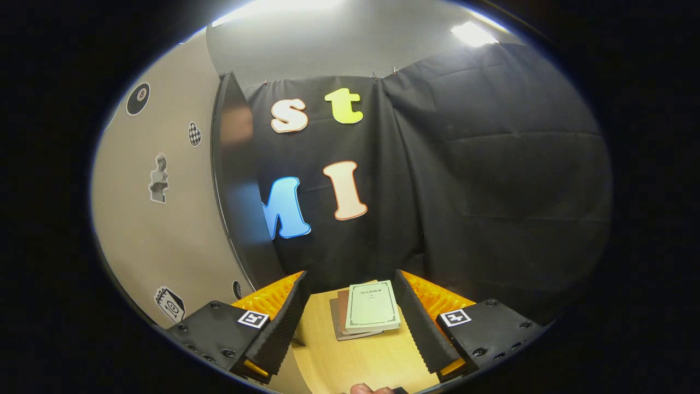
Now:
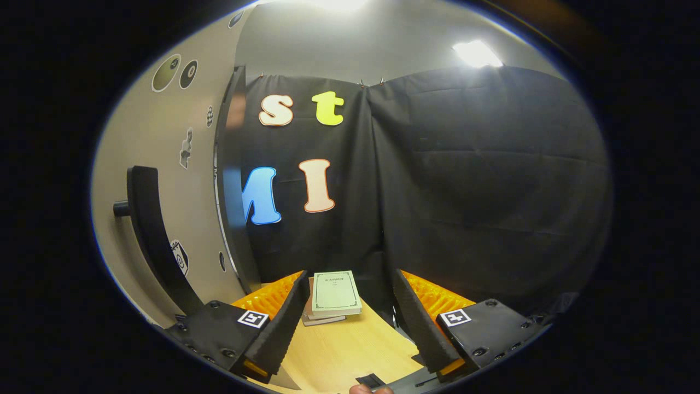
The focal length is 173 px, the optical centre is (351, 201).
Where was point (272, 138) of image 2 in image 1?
[289, 145]
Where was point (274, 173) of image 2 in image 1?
[298, 182]
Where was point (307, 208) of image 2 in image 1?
[338, 215]
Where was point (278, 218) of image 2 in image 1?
[307, 229]
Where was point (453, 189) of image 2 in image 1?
[495, 181]
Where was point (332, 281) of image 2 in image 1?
[368, 293]
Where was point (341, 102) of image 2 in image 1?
[357, 97]
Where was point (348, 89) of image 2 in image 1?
[361, 83]
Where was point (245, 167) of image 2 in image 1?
[265, 180]
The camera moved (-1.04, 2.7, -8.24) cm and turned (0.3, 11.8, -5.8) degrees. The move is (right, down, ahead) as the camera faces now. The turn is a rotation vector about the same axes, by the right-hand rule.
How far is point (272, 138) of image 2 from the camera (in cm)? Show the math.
In image 1: (289, 145)
Lens distortion: too large to triangulate
Depth ≈ 77.8 cm
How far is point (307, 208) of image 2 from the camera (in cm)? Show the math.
In image 1: (338, 215)
Lens distortion: small
With the camera's turn undone = (338, 215) rotated by (-0.3, -11.8, 5.8) degrees = (300, 213)
Shift in x = 300 - 307 = -7 px, too small to triangulate
Depth ≈ 89.7 cm
